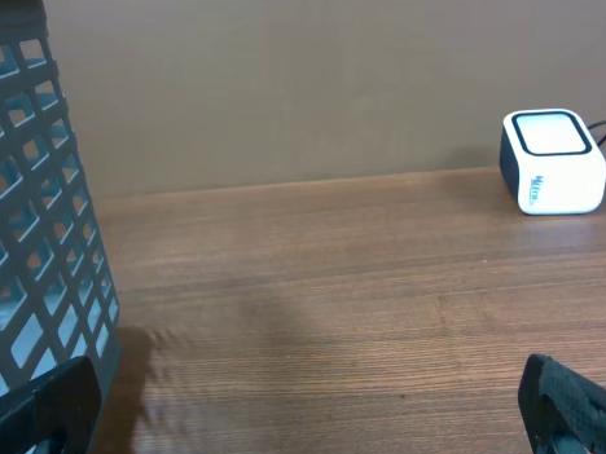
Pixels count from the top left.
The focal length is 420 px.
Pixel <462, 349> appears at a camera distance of 12.4 inches.
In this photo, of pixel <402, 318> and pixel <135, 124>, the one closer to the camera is pixel <402, 318>.
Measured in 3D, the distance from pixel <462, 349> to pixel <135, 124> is 20.7 inches.
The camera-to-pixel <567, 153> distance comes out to 17.8 inches.
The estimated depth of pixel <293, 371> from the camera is 12.5 inches.
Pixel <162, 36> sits 21.8 inches from the camera.
